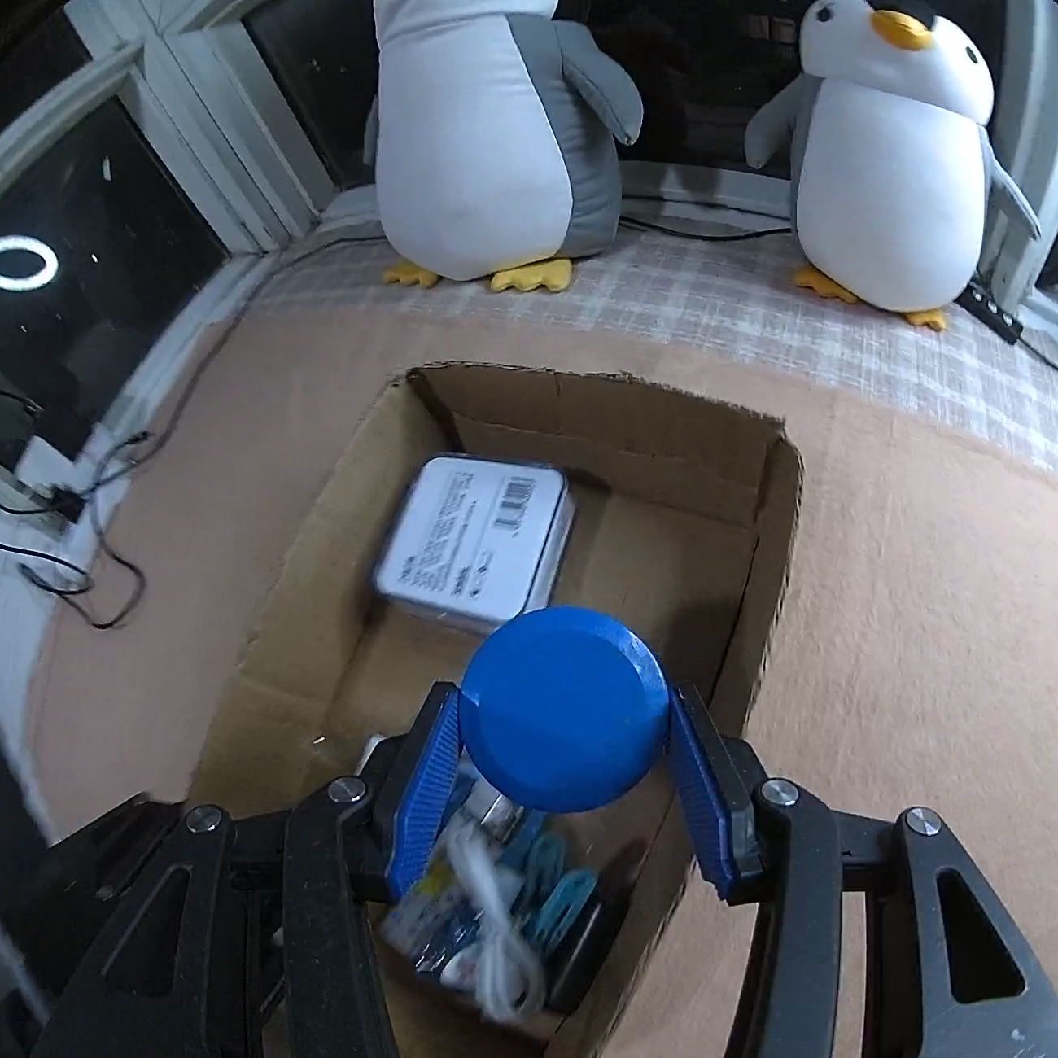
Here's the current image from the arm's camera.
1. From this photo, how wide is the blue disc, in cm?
4.9
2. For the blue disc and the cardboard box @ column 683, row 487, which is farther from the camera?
cardboard box
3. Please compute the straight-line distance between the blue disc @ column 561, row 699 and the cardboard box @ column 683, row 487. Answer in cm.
12.0
